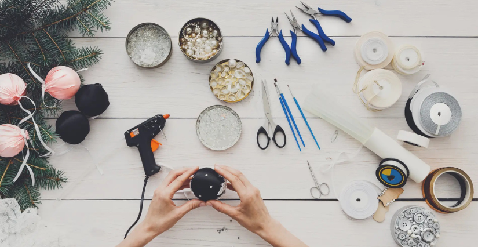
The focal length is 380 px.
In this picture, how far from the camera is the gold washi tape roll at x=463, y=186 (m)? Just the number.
0.866
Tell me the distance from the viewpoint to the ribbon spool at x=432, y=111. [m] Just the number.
0.821
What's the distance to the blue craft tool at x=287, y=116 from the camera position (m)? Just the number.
0.872
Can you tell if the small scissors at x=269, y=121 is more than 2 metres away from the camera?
no
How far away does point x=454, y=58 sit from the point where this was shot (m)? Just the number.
0.887
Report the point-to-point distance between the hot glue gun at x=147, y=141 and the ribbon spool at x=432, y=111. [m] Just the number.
0.623
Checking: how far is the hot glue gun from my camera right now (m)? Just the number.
0.853
